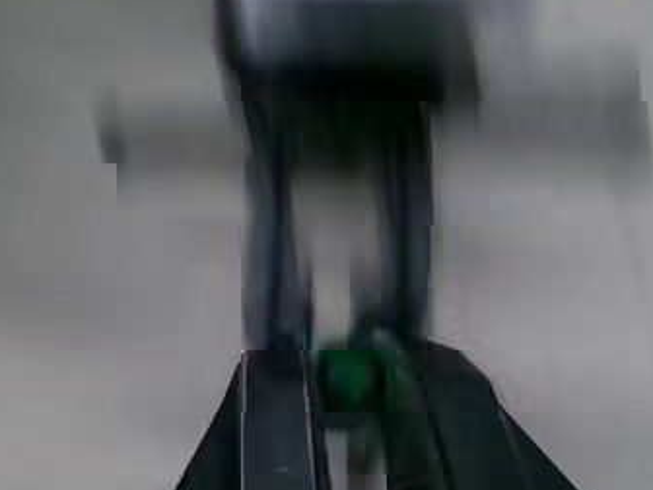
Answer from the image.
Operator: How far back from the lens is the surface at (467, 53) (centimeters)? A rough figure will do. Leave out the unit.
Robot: 13
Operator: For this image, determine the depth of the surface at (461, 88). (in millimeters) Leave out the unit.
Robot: 132
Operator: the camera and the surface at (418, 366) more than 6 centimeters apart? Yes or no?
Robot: yes
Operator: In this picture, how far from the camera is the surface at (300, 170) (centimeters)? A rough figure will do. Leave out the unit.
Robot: 13
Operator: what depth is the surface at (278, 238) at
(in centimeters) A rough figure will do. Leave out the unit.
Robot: 13
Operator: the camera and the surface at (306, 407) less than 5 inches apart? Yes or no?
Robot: yes
